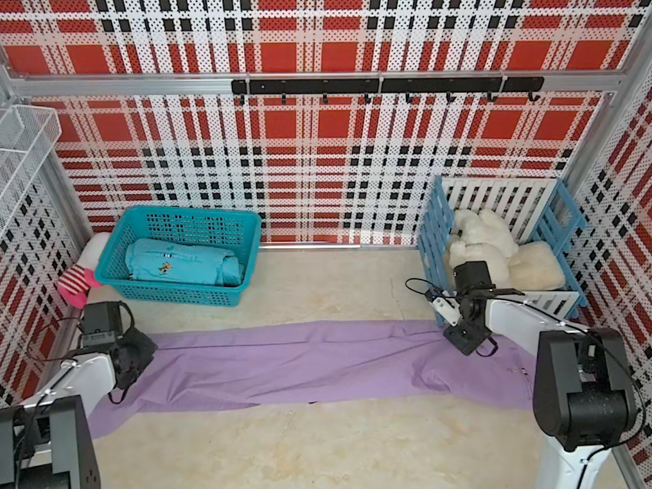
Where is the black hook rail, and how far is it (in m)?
(494, 85), 0.906 m
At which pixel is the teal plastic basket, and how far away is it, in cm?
(153, 255), 110.0 cm
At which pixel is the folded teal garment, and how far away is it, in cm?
(153, 258), 109.8 cm
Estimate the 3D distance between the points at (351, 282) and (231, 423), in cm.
45.5
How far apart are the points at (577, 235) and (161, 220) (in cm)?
101.3
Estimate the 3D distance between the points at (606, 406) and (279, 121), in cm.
78.7
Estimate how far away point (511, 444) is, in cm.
91.2
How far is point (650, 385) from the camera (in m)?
0.883
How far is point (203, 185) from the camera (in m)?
1.153
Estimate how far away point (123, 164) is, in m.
1.095
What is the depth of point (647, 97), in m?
0.889
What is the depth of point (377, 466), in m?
0.883
